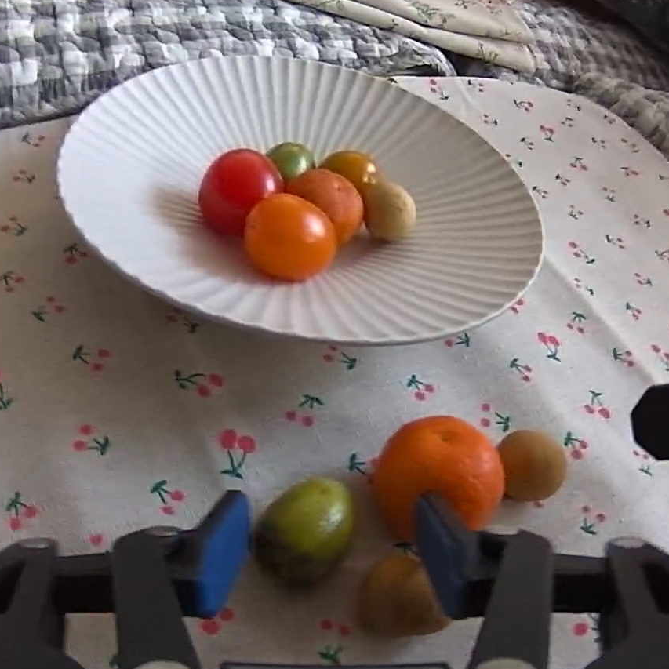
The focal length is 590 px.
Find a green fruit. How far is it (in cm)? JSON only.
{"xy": [303, 532], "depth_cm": 16.0}
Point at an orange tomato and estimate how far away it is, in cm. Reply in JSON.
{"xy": [291, 241], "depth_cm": 21.6}
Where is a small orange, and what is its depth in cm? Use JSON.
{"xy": [430, 454], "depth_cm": 17.2}
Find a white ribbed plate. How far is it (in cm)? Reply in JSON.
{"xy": [134, 156], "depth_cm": 24.0}
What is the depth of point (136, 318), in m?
0.217
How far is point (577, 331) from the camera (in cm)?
27.7
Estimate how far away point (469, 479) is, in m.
0.168
